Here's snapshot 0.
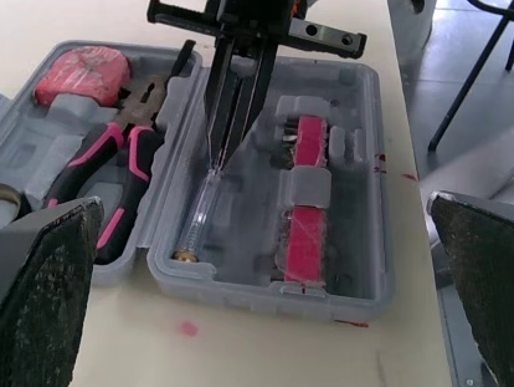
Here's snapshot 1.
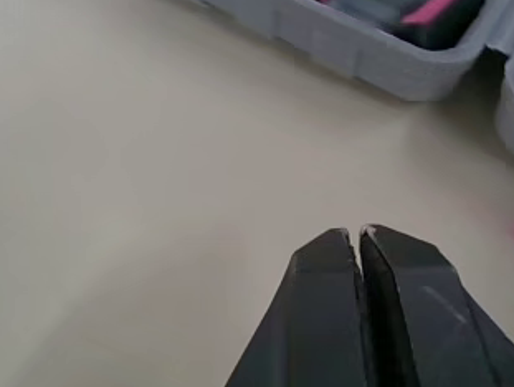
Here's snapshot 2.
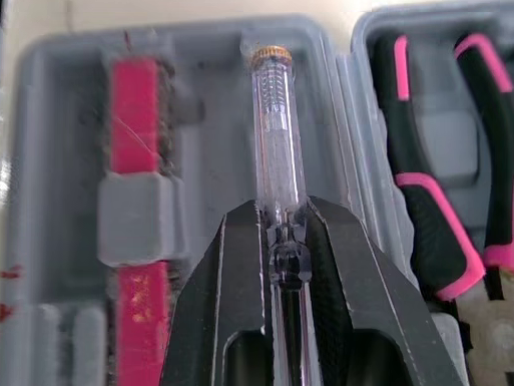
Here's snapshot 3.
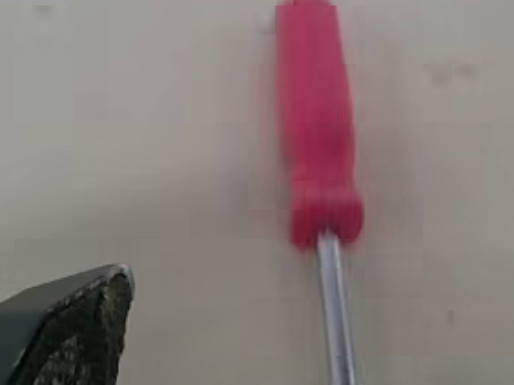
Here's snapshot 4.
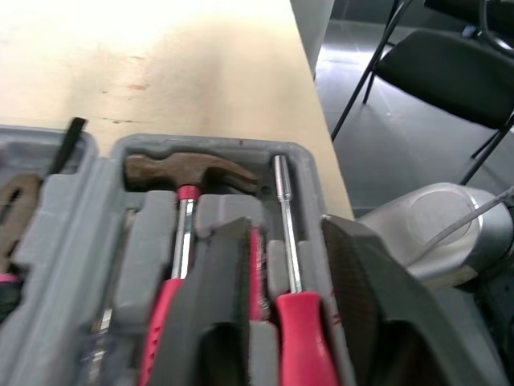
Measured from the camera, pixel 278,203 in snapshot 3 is seventeen centimetres away.
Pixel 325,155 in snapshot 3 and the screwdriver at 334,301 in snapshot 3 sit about four centimetres from each other.
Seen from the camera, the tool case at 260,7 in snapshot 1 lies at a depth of seventeen centimetres.
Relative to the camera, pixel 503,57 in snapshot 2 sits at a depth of fifteen centimetres.
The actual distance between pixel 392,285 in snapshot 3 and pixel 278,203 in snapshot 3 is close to three centimetres.
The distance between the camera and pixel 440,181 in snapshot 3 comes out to eighteen centimetres.
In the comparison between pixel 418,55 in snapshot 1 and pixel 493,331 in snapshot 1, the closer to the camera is pixel 493,331 in snapshot 1.
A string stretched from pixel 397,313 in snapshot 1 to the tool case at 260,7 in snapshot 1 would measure twelve centimetres.
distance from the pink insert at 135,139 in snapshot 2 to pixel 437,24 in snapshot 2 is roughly twelve centimetres
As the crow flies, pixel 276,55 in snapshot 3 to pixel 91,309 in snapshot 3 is thirteen centimetres.
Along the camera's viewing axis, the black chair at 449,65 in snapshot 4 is ninety-three centimetres out.
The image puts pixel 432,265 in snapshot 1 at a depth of eight centimetres.
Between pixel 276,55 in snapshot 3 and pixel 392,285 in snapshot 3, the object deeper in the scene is pixel 276,55 in snapshot 3.
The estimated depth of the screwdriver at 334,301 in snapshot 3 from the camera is fifteen centimetres.
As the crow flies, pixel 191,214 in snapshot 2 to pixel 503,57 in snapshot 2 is thirteen centimetres.
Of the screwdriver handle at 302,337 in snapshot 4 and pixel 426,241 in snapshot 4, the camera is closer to the screwdriver handle at 302,337 in snapshot 4.
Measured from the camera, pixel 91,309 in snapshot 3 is nine centimetres away.
